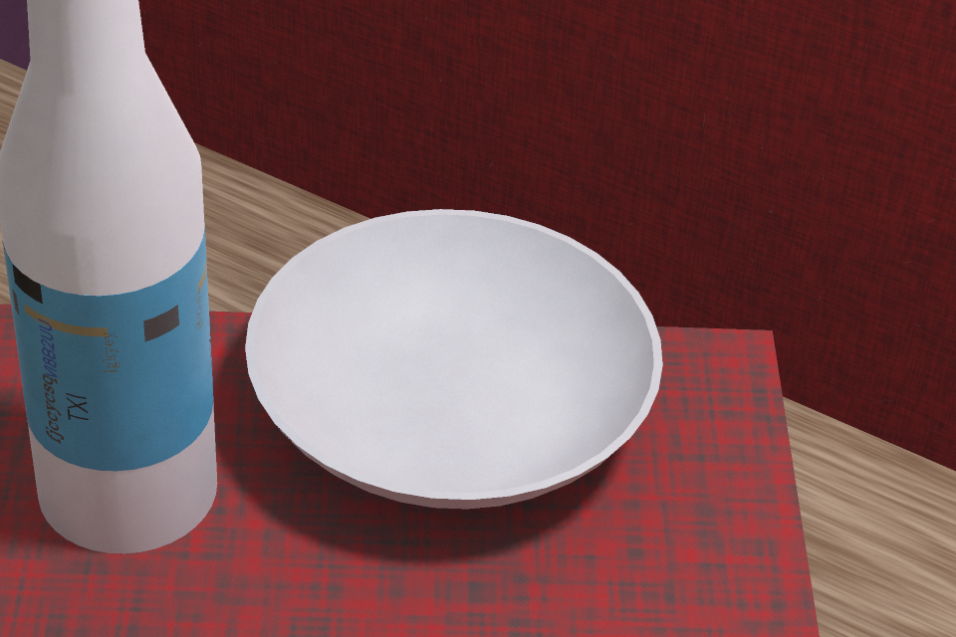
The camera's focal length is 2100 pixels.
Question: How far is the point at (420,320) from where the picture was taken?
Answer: about 77.0 cm

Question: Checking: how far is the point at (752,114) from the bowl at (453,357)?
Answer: about 43.7 cm

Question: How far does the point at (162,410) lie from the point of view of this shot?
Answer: about 65.2 cm

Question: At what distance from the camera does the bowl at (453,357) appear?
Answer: about 75.9 cm

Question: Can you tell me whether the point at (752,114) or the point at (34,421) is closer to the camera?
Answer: the point at (34,421)

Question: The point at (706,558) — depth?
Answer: about 70.1 cm

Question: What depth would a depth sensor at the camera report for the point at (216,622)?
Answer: about 67.1 cm

